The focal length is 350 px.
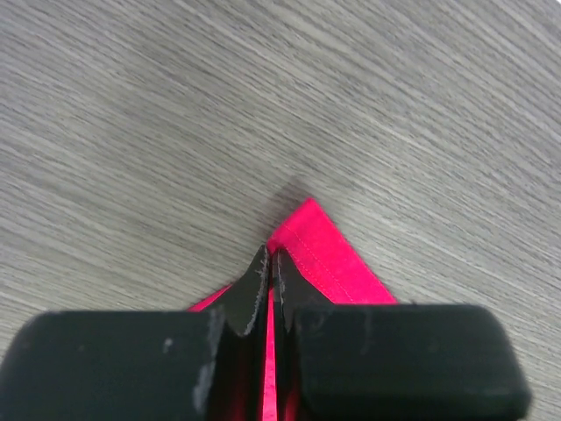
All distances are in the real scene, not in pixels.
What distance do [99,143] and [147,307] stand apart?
0.073 m

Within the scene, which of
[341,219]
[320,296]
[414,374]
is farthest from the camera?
[341,219]

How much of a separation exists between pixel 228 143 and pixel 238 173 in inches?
0.51

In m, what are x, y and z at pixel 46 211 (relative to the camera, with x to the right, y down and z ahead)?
(-0.095, 0.000, 0.137)

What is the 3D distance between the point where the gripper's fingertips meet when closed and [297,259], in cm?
1.3

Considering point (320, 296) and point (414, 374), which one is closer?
point (414, 374)

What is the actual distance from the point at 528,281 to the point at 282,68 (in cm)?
16.5

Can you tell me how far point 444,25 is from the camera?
0.460ft

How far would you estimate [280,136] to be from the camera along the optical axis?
0.143m

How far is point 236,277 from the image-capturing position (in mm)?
156

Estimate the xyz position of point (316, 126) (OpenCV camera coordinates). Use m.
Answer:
(0.015, -0.036, 0.143)

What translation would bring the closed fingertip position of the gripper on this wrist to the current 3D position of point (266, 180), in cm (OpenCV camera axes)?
(-0.3, -3.2, -0.3)

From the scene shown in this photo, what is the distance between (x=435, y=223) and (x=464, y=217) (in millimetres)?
15

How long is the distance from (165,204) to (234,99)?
5.2 cm

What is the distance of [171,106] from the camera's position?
0.134 m

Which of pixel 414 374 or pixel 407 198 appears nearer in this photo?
pixel 414 374

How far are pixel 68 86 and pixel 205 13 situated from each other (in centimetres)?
5.8

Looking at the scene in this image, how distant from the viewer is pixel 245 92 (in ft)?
0.447

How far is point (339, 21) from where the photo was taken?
0.134 m

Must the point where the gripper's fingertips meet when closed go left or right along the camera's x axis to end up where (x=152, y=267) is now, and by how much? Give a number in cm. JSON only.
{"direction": "left", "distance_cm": 5.3}

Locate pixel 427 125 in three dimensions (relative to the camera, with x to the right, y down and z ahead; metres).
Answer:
(0.064, -0.038, 0.150)

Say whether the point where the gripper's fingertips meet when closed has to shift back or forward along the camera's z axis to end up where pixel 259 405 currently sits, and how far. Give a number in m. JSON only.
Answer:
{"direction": "back", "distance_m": 0.075}

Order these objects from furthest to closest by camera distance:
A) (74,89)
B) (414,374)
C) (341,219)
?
(341,219), (74,89), (414,374)

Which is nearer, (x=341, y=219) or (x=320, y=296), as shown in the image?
(x=320, y=296)

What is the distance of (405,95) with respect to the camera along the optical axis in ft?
0.476

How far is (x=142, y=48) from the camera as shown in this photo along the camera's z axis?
12.7 centimetres

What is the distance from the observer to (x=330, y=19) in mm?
134
